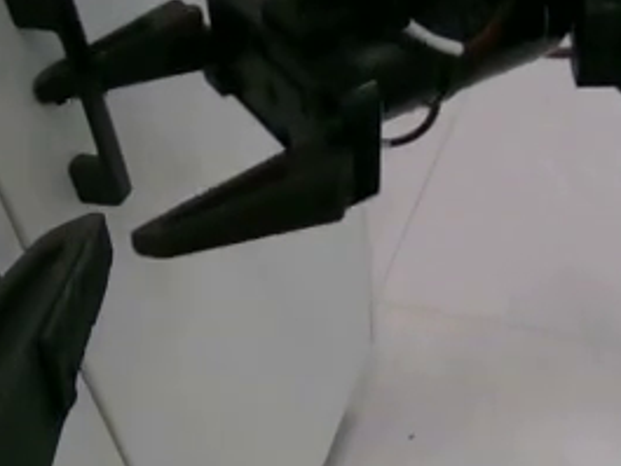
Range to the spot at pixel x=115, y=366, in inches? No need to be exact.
16in.
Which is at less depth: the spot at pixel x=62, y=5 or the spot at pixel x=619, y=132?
The spot at pixel x=62, y=5.
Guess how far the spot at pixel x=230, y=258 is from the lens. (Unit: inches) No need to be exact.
21in.
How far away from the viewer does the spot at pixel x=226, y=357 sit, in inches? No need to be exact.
21in.
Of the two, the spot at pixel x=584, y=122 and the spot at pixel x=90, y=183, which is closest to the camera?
The spot at pixel x=90, y=183.
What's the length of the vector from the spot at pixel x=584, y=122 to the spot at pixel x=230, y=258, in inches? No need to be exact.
39in.
